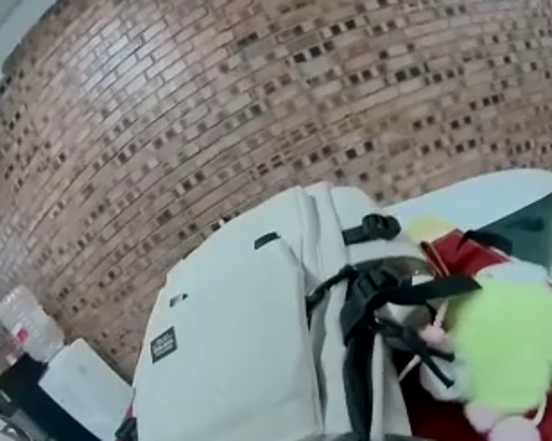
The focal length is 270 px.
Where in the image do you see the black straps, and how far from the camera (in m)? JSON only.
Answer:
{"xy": [379, 300], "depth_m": 0.141}

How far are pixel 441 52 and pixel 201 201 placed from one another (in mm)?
1329

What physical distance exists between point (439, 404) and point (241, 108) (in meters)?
1.34

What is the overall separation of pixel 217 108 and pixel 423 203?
1.03 metres

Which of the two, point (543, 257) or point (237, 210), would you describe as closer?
point (543, 257)

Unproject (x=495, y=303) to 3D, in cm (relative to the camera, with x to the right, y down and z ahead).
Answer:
(13.6, 4.7, 12.7)

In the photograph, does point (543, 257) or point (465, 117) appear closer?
point (543, 257)

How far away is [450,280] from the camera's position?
145 millimetres

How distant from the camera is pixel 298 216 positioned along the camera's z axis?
0.32 metres

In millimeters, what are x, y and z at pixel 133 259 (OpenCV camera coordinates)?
(-772, 170, 1500)

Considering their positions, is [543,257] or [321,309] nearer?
[321,309]

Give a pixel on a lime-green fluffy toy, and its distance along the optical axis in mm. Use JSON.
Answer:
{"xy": [513, 346], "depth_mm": 106}

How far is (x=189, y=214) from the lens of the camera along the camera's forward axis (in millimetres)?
1416

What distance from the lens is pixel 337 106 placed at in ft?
4.05

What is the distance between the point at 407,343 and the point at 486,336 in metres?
0.05

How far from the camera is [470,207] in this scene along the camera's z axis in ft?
2.96

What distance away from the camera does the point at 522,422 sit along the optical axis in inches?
3.02

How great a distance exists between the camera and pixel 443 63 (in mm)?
1120

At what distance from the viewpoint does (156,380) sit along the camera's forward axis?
0.890 feet
